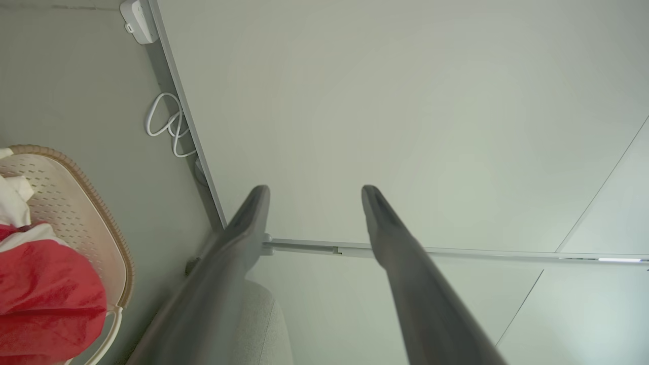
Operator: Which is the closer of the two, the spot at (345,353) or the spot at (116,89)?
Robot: spot at (116,89)
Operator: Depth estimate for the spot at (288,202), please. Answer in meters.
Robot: 0.825
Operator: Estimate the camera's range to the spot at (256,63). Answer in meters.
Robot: 0.596
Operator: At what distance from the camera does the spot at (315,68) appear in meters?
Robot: 0.591
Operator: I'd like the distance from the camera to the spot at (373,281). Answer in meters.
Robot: 1.003
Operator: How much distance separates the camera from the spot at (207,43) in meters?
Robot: 0.582
